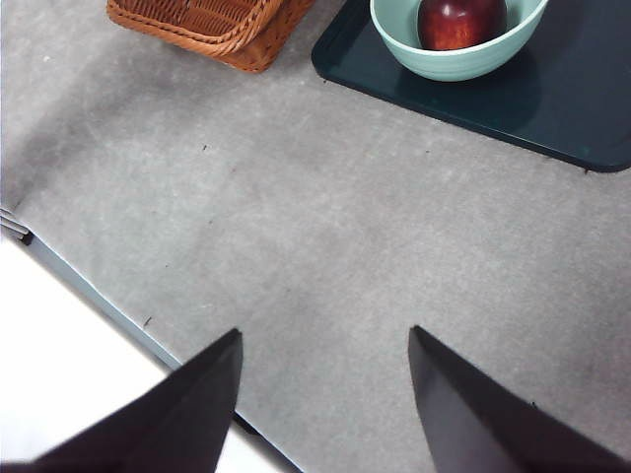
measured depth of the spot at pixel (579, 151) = 28.9 centimeters
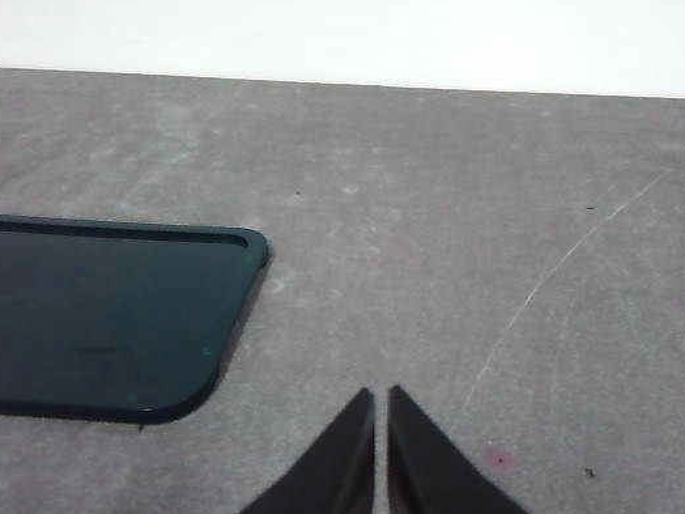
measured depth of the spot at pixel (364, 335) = 32.0 centimeters
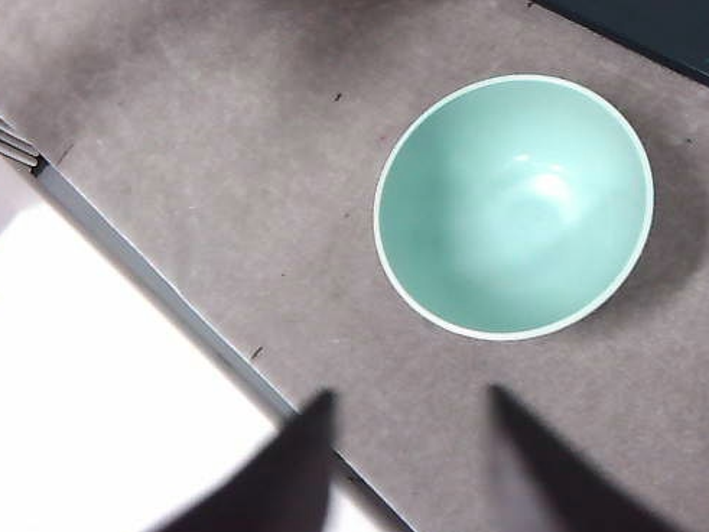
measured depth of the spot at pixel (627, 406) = 28.4 centimeters
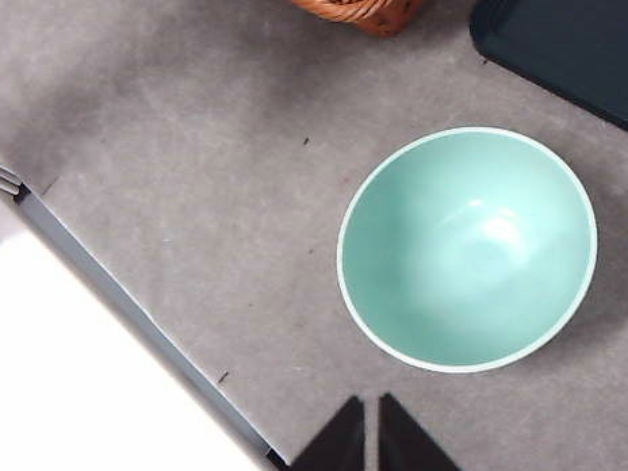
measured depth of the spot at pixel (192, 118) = 45.4 centimeters
